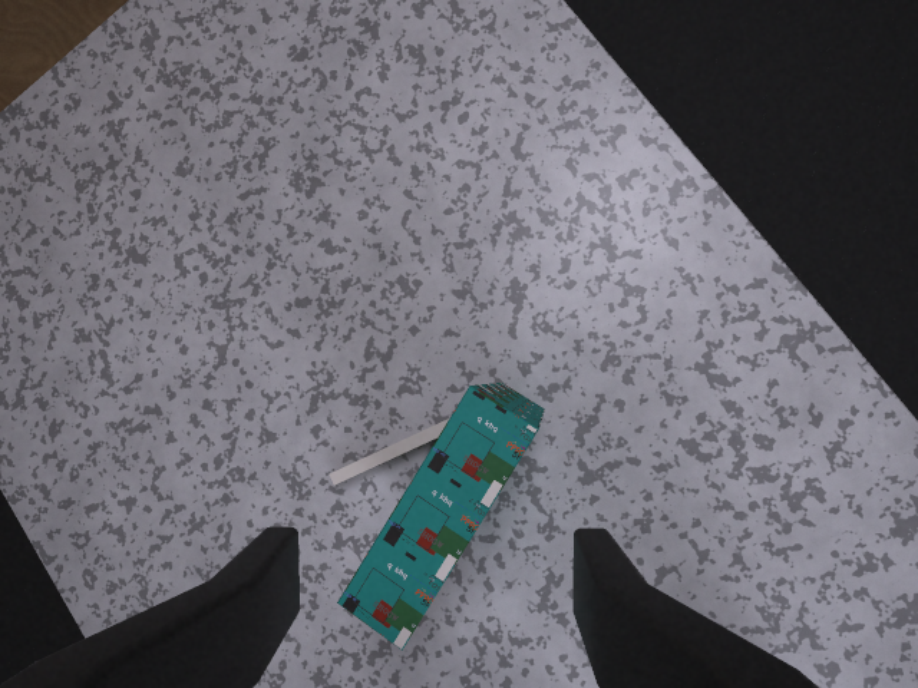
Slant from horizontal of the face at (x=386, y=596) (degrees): 0 degrees
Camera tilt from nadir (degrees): 10 degrees
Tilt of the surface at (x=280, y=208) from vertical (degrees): 90 degrees
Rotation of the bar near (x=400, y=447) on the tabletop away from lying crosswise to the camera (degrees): 25 degrees
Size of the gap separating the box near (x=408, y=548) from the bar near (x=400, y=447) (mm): 9 millimetres
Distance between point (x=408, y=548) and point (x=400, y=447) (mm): 206 millimetres
